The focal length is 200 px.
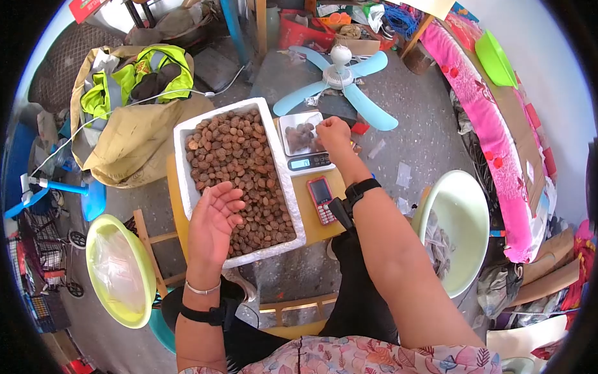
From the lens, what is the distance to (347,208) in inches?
14.46

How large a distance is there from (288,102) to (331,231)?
22.03 inches

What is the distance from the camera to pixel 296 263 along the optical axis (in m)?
0.784

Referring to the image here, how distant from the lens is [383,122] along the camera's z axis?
0.728 metres

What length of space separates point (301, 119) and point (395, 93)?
2.820 ft

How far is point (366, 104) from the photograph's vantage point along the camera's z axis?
0.752 metres

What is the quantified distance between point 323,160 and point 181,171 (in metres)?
0.352

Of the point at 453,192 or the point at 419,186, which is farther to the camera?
the point at 419,186

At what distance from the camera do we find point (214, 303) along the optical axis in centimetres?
27.0

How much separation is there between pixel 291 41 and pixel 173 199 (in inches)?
37.26

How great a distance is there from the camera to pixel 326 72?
30.40 inches

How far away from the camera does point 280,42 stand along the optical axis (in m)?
0.848

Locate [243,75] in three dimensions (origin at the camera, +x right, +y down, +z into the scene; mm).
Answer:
(-294, -590, 890)

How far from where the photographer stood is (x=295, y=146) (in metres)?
0.492

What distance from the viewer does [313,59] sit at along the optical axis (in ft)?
2.728

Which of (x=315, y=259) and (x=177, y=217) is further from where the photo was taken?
(x=315, y=259)

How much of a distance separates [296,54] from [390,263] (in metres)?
0.997

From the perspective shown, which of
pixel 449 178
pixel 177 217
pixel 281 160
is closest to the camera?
pixel 281 160

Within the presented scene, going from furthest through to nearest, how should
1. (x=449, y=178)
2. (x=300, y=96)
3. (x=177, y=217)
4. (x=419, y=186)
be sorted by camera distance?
(x=419, y=186)
(x=300, y=96)
(x=449, y=178)
(x=177, y=217)

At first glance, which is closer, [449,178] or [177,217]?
[177,217]

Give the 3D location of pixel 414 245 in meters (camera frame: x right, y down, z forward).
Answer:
(0.173, 0.088, 0.248)

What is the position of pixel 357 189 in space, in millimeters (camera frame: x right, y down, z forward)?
(103, 5, 338)

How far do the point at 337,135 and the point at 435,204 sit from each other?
18.42 inches
